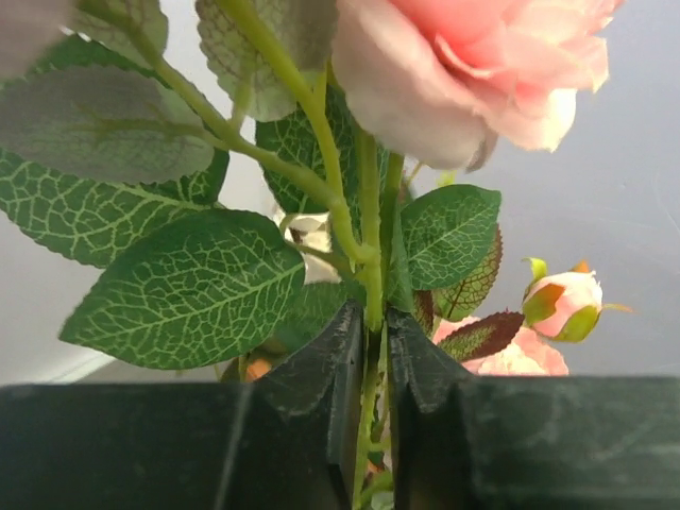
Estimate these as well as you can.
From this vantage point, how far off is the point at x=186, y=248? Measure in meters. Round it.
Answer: Approx. 0.13 meters.
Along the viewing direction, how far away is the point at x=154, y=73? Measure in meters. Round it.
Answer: Approx. 0.11 meters.
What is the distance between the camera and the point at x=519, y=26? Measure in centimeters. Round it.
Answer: Approx. 8 centimeters.
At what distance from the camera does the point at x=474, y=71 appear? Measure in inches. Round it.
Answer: Approx. 3 inches.
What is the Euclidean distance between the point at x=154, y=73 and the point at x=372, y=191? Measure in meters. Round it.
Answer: Approx. 0.06 meters.
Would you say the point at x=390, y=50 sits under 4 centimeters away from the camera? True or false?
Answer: False.
